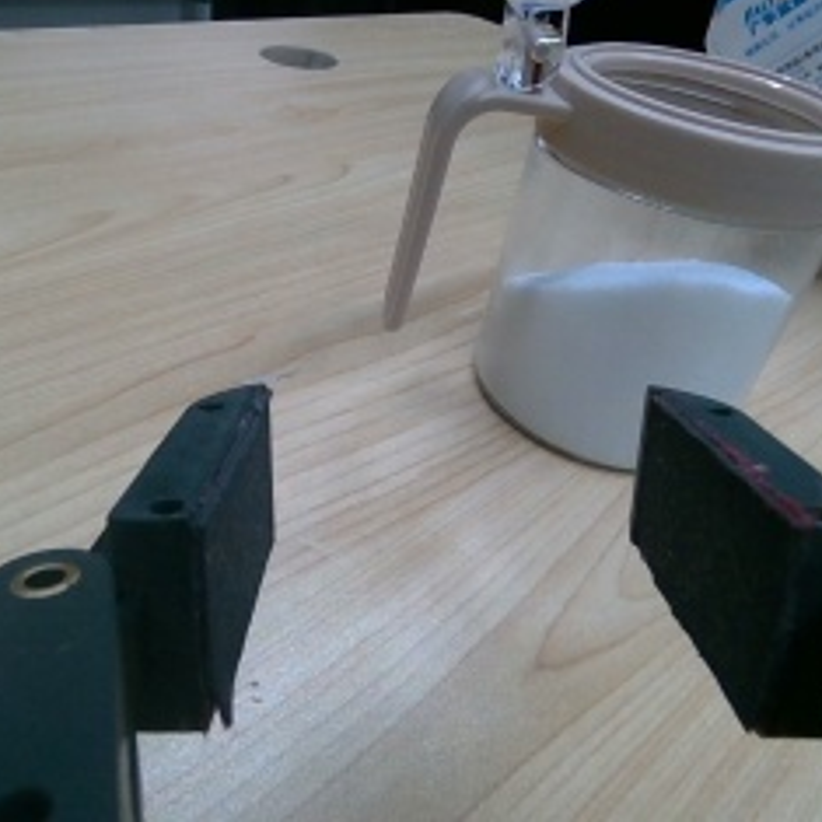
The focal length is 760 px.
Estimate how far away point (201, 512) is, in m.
0.071
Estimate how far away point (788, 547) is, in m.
0.070
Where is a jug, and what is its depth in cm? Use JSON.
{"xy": [704, 166], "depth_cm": 15.5}
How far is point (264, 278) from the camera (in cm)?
26.1
